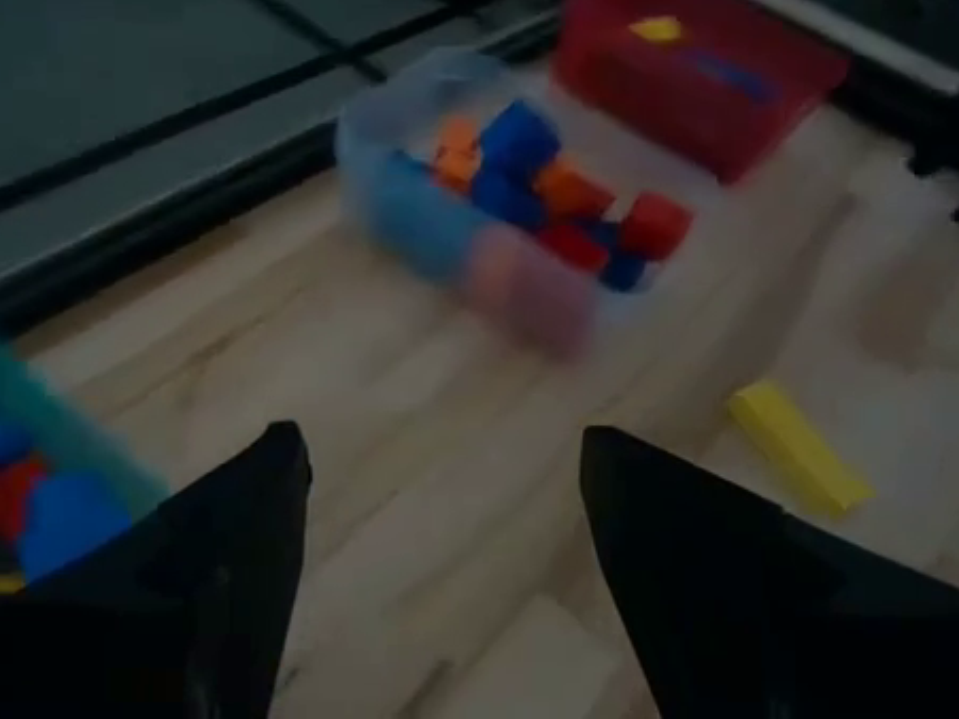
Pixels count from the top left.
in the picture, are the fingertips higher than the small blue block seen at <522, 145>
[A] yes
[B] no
[B]
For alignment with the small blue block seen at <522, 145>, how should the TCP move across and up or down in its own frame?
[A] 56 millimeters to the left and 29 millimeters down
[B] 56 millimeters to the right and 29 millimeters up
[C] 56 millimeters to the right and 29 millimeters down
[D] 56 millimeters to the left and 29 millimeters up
[B]
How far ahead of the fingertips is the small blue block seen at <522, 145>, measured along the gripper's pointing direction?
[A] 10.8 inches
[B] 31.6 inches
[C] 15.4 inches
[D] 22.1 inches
[A]
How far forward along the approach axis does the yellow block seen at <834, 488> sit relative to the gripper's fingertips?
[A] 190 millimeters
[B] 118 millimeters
[A]
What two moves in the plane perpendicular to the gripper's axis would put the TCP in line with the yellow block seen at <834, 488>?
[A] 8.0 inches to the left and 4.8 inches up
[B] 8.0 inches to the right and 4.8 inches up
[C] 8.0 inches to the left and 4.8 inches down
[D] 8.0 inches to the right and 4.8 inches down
[D]
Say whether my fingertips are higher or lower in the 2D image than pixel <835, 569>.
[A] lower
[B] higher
[B]
